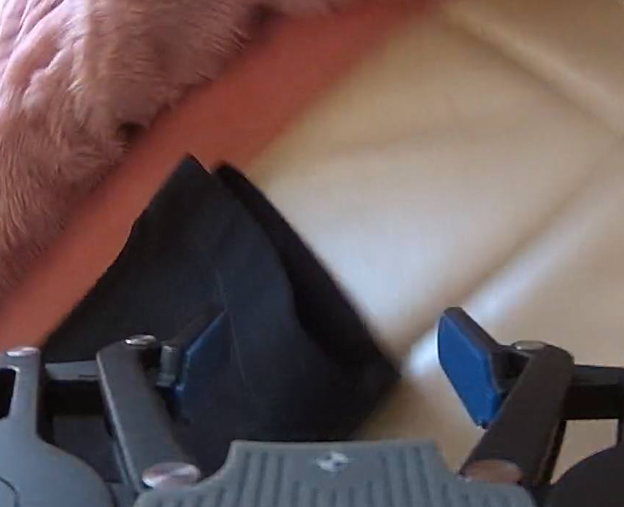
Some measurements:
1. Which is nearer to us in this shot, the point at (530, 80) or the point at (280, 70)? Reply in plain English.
The point at (530, 80) is nearer the lens.
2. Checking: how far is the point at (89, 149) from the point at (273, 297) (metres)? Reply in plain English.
Roughly 0.216 m.
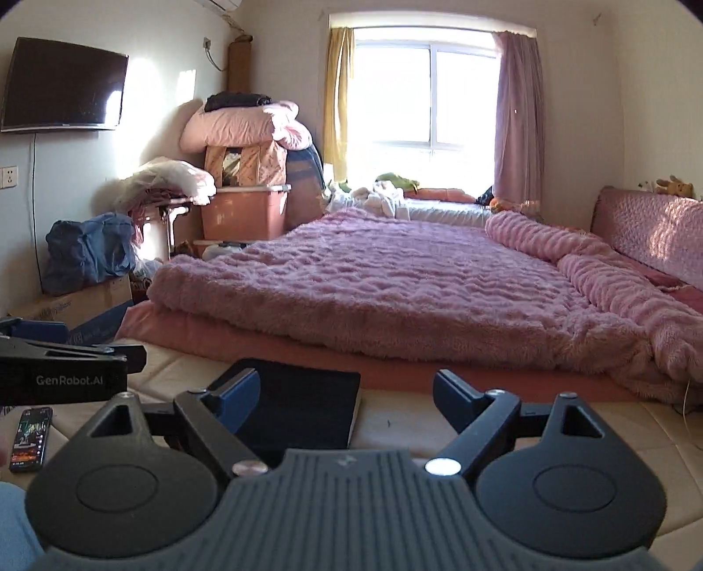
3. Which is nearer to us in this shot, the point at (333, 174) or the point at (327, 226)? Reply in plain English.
The point at (327, 226) is nearer the lens.
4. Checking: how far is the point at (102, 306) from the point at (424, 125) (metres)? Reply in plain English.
Roughly 2.504 m.
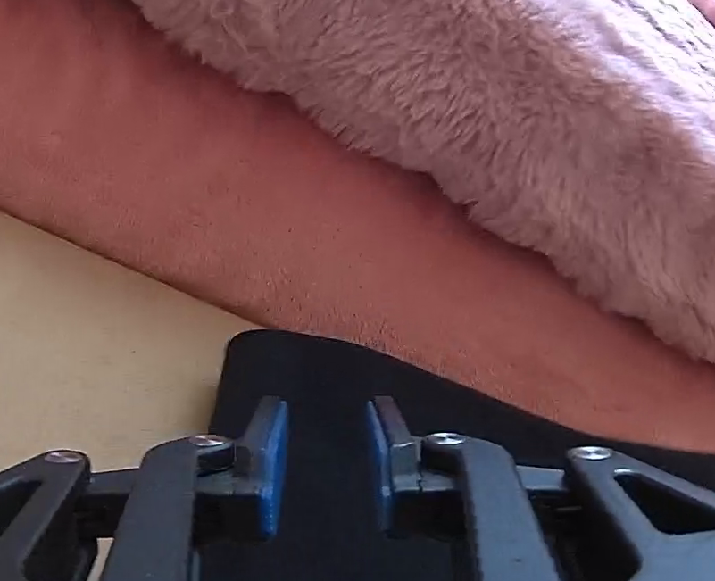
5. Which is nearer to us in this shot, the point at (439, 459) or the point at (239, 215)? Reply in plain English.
The point at (439, 459) is nearer the lens.
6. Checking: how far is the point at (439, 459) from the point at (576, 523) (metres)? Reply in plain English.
Roughly 0.027 m.
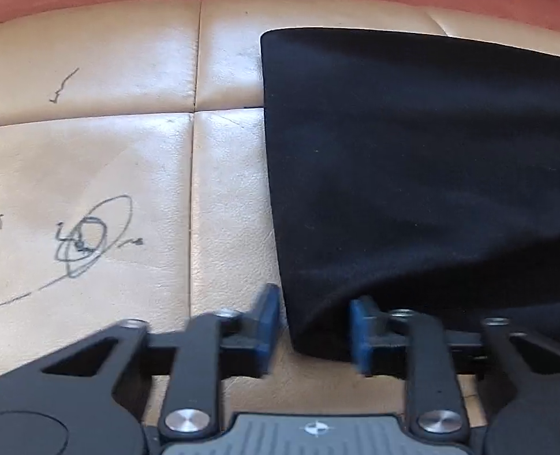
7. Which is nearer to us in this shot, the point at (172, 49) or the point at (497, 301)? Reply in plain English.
The point at (497, 301) is nearer the lens.
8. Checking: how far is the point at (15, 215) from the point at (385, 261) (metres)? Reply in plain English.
Roughly 0.176 m.
